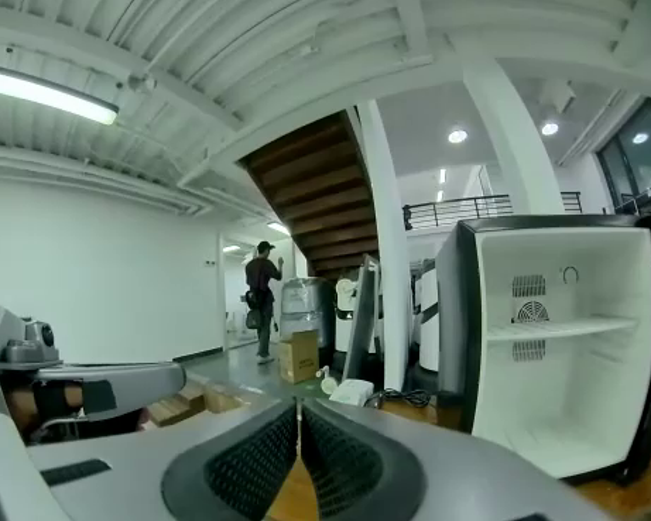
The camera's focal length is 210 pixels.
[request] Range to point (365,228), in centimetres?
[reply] 349.7 centimetres.
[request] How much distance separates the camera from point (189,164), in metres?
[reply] The camera is 2.824 metres from point (189,164).
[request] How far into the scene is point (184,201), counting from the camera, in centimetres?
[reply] The camera is 308.6 centimetres from point (184,201).
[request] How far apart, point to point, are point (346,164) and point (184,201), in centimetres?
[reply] I'd say 261.3 centimetres.
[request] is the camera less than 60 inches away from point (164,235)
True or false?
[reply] false
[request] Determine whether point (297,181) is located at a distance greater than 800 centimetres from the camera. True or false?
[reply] false
